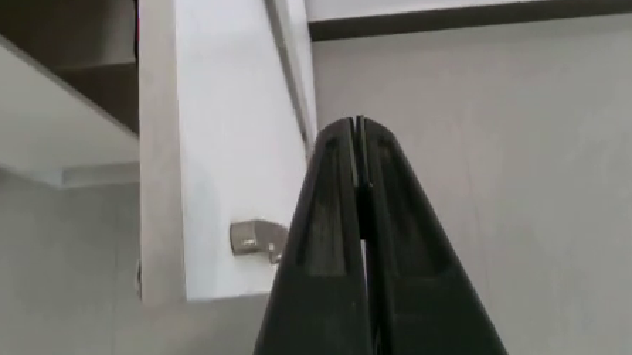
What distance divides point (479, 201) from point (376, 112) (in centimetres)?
30.0

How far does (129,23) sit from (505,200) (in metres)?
0.806

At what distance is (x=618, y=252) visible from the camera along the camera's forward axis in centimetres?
96.7

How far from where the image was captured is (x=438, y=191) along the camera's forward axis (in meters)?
1.017

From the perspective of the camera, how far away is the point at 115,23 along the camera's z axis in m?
0.704

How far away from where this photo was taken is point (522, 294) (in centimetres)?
96.8

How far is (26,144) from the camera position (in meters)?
0.816

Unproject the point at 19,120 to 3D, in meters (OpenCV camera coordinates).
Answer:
(-0.452, -0.087, 0.707)

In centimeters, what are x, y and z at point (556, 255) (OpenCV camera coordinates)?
(50.5, 16.4, 97.5)

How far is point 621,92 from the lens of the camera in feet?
3.286

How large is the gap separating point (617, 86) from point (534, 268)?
0.442 metres

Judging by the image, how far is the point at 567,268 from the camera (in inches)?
38.18

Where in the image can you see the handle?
[250, 235]

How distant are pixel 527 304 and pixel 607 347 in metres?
0.173

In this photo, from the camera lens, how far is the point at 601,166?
3.249ft
